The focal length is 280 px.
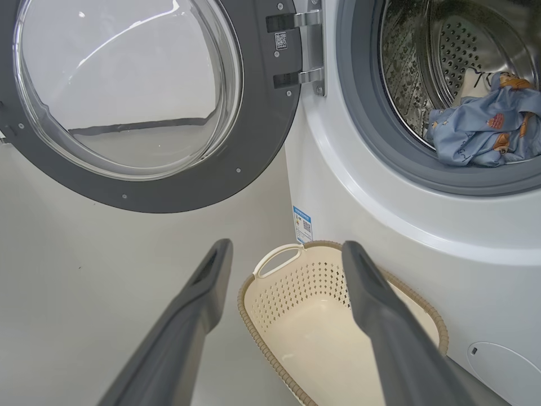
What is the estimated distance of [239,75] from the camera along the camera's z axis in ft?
1.172

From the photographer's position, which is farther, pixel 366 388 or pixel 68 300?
pixel 68 300

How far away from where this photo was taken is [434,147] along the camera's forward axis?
1.212 feet

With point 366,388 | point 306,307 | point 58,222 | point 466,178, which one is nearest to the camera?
point 466,178

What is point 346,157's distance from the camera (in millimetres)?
421

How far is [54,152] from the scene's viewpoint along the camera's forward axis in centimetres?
37.8

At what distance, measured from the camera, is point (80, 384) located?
45.2 cm

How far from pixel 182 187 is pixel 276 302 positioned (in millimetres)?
266

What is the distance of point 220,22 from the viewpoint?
1.063 feet

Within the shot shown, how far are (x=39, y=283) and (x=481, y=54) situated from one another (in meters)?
1.024

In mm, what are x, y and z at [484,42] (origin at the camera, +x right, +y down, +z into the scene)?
(386, -291, 464)

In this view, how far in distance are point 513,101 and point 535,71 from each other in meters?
0.217

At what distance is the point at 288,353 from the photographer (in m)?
0.473

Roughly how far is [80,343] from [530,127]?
77.5cm

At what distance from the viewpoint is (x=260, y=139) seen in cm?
40.4

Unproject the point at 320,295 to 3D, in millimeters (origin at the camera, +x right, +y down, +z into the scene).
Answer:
(101, 184, 548)

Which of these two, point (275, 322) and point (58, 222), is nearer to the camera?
point (275, 322)

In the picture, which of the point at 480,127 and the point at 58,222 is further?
the point at 58,222

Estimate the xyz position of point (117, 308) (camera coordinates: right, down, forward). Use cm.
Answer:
(-30.9, 21.3, 55.6)

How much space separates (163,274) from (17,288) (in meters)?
0.322

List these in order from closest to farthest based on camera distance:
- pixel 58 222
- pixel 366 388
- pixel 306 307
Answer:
pixel 366 388
pixel 306 307
pixel 58 222

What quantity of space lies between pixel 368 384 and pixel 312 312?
15.5 centimetres

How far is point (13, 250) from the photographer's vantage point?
0.669 metres
